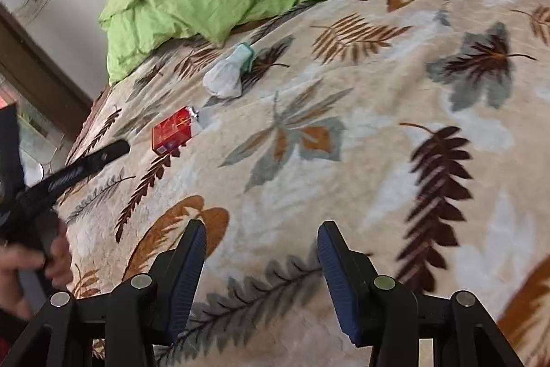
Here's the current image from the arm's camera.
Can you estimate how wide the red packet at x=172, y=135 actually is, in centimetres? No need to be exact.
Around 8 cm across.

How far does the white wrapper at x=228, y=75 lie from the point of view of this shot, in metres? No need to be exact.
Its depth is about 0.43 m.

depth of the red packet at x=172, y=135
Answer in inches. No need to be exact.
That's 17 in.

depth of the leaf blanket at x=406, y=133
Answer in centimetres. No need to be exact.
Its depth is about 26 cm.

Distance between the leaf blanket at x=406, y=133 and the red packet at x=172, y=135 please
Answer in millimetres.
Roughly 328 mm in a straight line.

